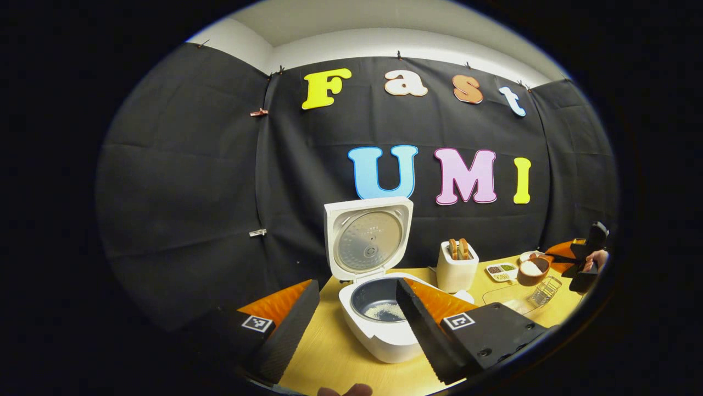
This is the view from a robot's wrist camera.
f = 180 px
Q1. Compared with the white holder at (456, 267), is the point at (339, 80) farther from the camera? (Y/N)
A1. Y

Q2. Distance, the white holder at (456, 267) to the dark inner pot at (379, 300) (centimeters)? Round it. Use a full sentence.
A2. The vector from the white holder at (456, 267) to the dark inner pot at (379, 300) has a length of 29 centimeters.

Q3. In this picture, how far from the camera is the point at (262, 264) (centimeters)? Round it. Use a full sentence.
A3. In camera coordinates, the point at (262, 264) has a depth of 81 centimeters.

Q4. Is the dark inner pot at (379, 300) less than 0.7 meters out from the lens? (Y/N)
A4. Y

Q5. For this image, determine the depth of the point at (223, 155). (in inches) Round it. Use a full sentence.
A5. The camera sees the point at (223, 155) at a depth of 25 inches.

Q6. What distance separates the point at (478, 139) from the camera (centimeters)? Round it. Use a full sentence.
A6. The point at (478, 139) has a depth from the camera of 67 centimeters.

